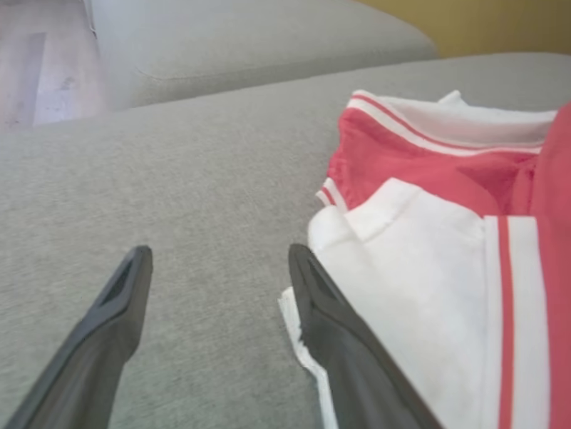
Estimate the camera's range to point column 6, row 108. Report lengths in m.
1.026
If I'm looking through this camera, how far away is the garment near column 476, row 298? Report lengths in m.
0.142
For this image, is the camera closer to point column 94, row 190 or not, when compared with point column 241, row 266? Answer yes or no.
No
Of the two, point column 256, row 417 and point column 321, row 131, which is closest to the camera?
point column 256, row 417
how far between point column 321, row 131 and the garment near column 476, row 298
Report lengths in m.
0.159
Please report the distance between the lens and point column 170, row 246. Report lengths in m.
0.166
